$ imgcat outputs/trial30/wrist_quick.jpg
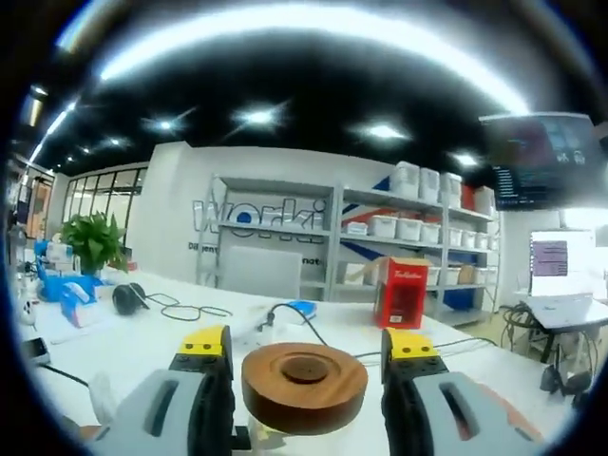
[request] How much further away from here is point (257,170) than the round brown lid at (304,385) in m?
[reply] 2.7
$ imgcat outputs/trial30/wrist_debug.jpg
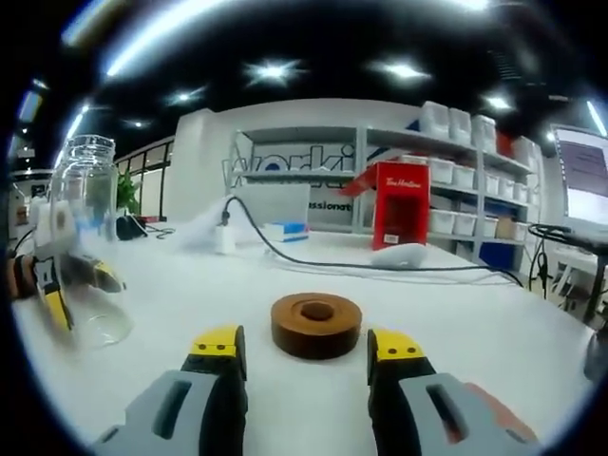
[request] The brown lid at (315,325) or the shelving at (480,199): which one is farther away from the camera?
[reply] shelving
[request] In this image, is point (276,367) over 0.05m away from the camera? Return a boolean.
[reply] true
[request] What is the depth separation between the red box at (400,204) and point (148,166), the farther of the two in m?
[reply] 3.0
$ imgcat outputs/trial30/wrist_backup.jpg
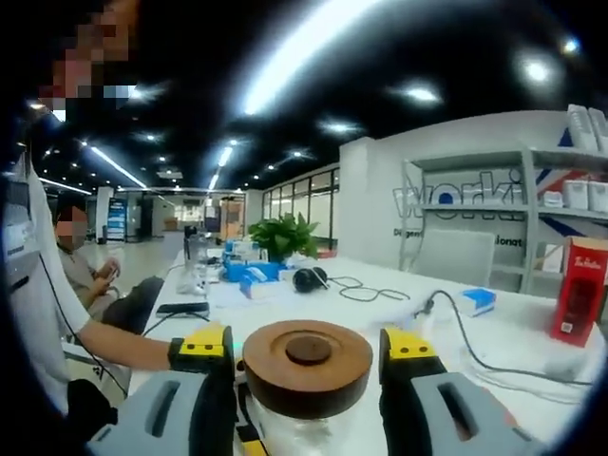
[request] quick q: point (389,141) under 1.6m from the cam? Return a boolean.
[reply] false
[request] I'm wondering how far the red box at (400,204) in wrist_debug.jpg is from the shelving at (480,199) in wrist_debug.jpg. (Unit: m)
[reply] 2.1
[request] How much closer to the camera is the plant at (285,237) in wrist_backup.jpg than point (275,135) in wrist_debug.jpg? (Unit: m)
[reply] 1.4
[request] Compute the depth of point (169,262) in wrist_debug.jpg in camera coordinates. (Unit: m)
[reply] 0.3
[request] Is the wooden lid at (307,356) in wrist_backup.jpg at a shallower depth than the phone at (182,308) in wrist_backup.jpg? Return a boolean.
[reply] true
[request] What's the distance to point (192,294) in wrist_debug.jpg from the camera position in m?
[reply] 0.2
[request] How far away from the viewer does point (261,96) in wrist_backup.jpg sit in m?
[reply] 2.1
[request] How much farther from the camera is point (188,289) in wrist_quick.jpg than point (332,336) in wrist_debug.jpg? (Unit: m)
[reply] 0.7
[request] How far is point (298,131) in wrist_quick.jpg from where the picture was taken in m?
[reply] 2.6
